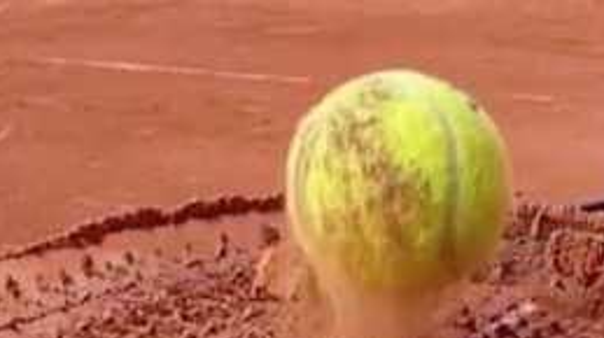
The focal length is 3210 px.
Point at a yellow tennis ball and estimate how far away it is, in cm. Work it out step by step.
Location: (397, 185)
Edges: (288, 185), (509, 182)
Span in pixels = √((509 - 288)² + (185 - 182)²) = 221 px
Physical span ≈ 6.7 cm
Distance from the camera = focal length · physical span / span in pixels = 3210 · 6.7 / 221 = 97.3 cm
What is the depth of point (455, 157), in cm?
97.3
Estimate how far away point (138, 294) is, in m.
1.069
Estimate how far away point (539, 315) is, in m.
1.064
